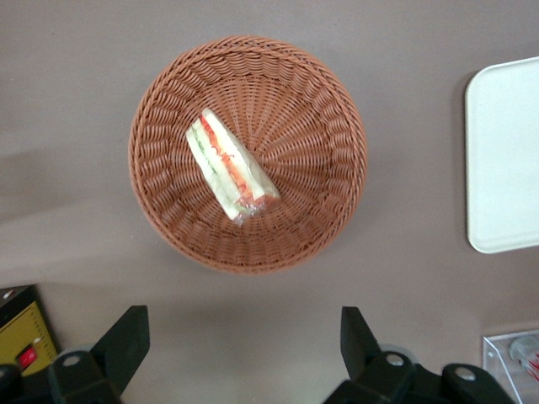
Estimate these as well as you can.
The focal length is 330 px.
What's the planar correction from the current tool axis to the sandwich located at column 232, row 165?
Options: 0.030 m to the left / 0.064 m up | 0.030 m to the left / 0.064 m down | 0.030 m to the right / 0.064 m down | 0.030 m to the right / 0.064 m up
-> 0.030 m to the left / 0.064 m up
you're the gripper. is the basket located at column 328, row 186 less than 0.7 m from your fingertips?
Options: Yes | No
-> Yes
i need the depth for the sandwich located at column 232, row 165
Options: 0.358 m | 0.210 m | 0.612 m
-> 0.358 m
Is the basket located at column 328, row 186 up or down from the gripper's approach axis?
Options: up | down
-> up
